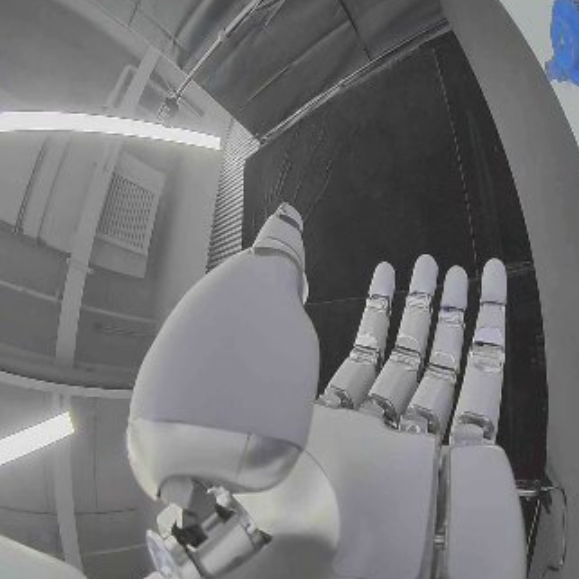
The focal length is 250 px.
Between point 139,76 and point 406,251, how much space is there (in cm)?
280.7

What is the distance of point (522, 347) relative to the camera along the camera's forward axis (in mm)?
521

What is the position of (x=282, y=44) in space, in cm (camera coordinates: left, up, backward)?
(5.1, 93.5, -93.5)

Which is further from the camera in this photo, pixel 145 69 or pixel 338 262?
pixel 145 69

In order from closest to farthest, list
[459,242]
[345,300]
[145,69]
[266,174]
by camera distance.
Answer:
[459,242]
[345,300]
[266,174]
[145,69]

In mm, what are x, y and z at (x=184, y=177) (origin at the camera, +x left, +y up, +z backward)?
(1093, 903, -2296)

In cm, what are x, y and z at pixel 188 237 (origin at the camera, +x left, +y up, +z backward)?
(98.6, 39.4, -225.0)

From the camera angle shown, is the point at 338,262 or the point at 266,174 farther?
the point at 266,174

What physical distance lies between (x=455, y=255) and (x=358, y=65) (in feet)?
2.87

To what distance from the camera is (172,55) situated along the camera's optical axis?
38.08 inches

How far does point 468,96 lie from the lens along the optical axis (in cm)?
59.0

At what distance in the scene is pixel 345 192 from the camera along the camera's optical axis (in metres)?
0.90

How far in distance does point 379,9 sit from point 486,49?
78.3 cm

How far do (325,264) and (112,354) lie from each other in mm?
1838

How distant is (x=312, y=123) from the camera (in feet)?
3.43

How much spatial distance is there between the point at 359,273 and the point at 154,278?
1847mm

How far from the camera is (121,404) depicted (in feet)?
4.85

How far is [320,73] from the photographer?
103.8 cm

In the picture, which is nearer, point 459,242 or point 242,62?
point 459,242

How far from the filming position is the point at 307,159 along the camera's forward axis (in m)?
1.04

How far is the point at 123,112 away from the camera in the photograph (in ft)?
5.87

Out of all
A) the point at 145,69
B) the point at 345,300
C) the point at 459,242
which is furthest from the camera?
the point at 145,69

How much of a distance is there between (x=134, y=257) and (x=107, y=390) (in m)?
0.91
